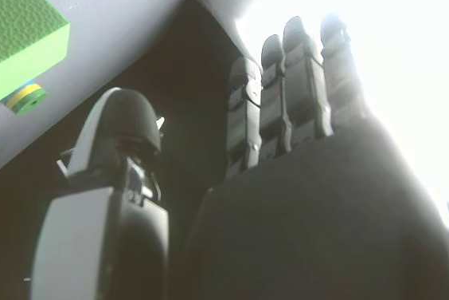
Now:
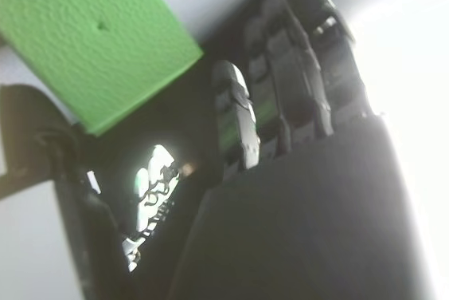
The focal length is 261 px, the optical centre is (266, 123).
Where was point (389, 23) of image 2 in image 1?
[264, 9]
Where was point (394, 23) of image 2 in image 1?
[266, 8]
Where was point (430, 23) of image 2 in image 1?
[282, 4]
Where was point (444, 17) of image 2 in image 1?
out of view
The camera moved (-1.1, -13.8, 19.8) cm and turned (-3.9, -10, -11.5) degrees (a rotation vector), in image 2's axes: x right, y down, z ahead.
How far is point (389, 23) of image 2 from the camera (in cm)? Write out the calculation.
Same point in image 1: (264, 9)
Lens distortion: small
Without the rotation = (264, 9) rotated by (3.9, 10, 11.5) degrees = (336, -9)
Disparity in x = 336 - 389 = -53 px
Pixels from centre = 336 - 266 = 70 px
Depth = (focal length · move right - pixels from centre · move ahead) / disparity = (261 · (-1.1) - 70 · 19.8) / (-53) = (-287.1 - 1386) / (-53) = -1673.1 / (-53) = 31.6 cm
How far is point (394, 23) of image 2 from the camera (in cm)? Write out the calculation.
Same point in image 1: (266, 8)
Lens distortion: small
Without the rotation = (266, 8) rotated by (3.9, 10, 11.5) degrees = (339, -10)
Disparity in x = 339 - 394 = -55 px
Pixels from centre = 339 - 266 = 73 px
Depth = (focal length · move right - pixels from centre · move ahead) / disparity = (261 · (-1.1) - 73 · 19.8) / (-55) = (-287.1 - 1445.4) / (-55) = -1732.5 / (-55) = 31.5 cm
